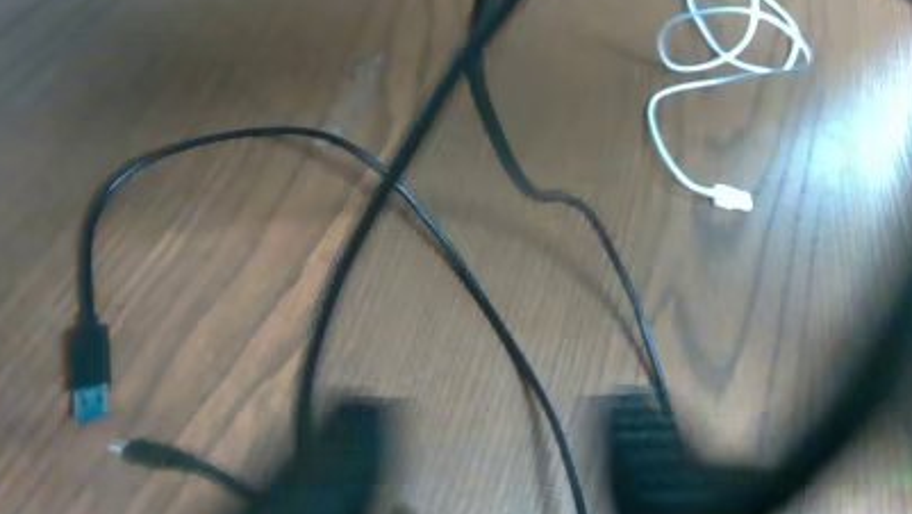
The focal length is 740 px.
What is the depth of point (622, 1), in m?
0.578
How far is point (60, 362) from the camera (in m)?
0.318
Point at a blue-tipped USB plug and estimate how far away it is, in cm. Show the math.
Position in the image: (87, 340)
Endpoints: (88, 321), (88, 421)
Size in pixels = 421 - 321 = 100 px
True size ≈ 4.3 cm
Distance = focal length · true size / size in pixels = 740 · 4.3 / 100 = 31.8 cm
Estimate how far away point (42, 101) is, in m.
0.380
